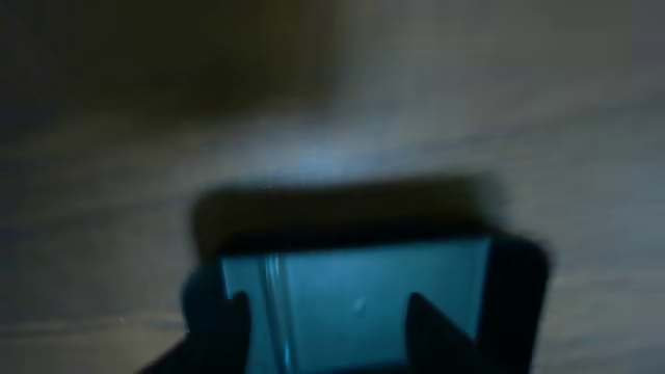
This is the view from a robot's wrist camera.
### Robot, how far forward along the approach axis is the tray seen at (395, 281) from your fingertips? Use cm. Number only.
9.6

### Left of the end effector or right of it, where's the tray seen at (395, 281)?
right

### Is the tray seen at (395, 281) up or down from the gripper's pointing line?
down

